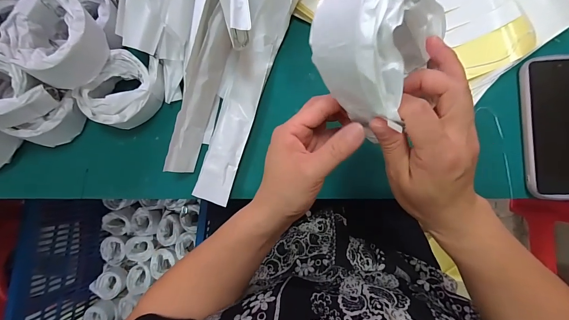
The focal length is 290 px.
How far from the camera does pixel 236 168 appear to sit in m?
0.38

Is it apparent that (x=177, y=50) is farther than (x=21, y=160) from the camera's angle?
No

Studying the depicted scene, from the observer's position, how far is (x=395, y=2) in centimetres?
17.8

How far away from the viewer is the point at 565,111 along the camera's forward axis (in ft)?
1.40

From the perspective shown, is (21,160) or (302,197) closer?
(302,197)

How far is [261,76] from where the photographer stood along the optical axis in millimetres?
383

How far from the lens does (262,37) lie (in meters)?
0.38

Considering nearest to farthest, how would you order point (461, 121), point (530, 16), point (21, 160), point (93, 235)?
point (461, 121) < point (530, 16) < point (21, 160) < point (93, 235)

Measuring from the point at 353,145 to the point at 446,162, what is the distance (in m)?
0.06

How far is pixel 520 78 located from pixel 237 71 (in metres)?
0.36

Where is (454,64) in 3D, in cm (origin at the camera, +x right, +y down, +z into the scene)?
(12.1, -6.8, 21.4)

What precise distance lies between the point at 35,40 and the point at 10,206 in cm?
68.1

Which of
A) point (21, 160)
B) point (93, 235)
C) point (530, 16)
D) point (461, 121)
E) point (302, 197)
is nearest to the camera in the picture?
point (461, 121)

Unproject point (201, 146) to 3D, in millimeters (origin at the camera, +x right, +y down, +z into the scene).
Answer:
(-113, -19, 397)

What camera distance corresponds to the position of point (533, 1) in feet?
1.21

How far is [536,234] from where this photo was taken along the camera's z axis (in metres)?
0.97

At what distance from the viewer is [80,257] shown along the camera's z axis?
3.288 feet

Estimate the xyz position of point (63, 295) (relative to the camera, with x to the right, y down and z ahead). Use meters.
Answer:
(-0.715, 0.439, 0.928)

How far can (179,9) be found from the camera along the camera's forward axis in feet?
1.08

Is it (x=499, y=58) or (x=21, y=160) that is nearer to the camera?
(x=499, y=58)

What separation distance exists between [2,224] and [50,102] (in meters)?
0.66

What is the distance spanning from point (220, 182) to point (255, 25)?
0.21 metres

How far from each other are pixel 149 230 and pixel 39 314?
0.37 m
